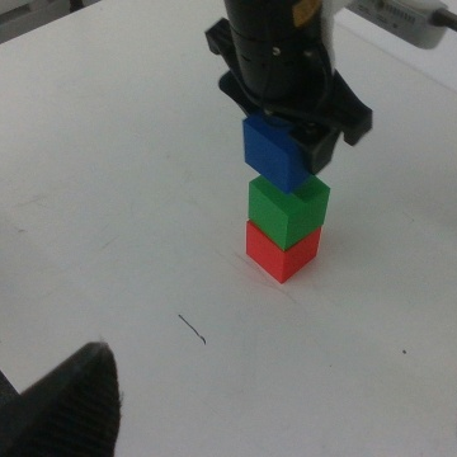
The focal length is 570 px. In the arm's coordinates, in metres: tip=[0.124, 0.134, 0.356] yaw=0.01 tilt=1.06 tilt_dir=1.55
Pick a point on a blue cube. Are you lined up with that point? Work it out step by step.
Blue cube: at (274, 158)
Where the gripper would land if it went straight down: below the picture
Offset right in the picture ≈ 0.012 m
Offset up in the picture ≈ 0.254 m
Picture right, in the arm's axes = (cos(yaw), sin(yaw)) = (cos(0.01), sin(0.01)) = (1.000, 0.010)
Picture up, in the arm's axes = (-sin(yaw), cos(yaw)) = (-0.010, 1.000)
Move = offset right * picture right + offset up * picture up = 0.012 * (1.000, 0.010) + 0.254 * (-0.010, 1.000) = (0.009, 0.254) m
Target = tip + move = (0.124, 0.134) + (0.009, 0.254) = (0.133, 0.388) m
Length of the move = sqrt(0.009^2 + 0.254^2) = 0.254 m
Lined up (within 0.02 m)? 0.254 >= 0.02, so no
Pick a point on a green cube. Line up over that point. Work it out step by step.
Green cube: at (288, 215)
Where the gripper would land if it went straight down: below the picture
Offset right in the picture ≈ 0.028 m
Offset up in the picture ≈ 0.255 m
Picture right, in the arm's axes = (cos(yaw), sin(yaw)) = (cos(0.01), sin(0.01)) = (1.000, 0.010)
Picture up, in the arm's axes = (-sin(yaw), cos(yaw)) = (-0.010, 1.000)
Move = offset right * picture right + offset up * picture up = 0.028 * (1.000, 0.010) + 0.255 * (-0.010, 1.000) = (0.025, 0.255) m
Target = tip + move = (0.124, 0.134) + (0.025, 0.255) = (0.149, 0.389) m
Length of the move = sqrt(0.025^2 + 0.255^2) = 0.256 m
Lined up to begin with (within 0.02 m)? 0.256 >= 0.02, so no
